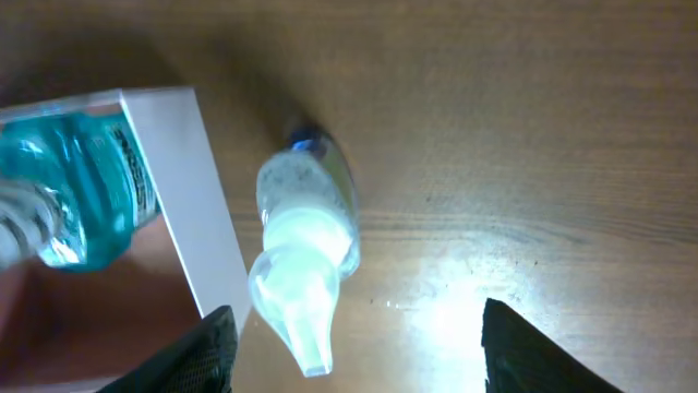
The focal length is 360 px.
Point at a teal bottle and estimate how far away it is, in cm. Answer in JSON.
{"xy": [69, 153], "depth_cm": 15.4}
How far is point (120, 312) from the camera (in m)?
0.332
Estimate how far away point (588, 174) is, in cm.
29.1
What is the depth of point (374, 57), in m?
0.261
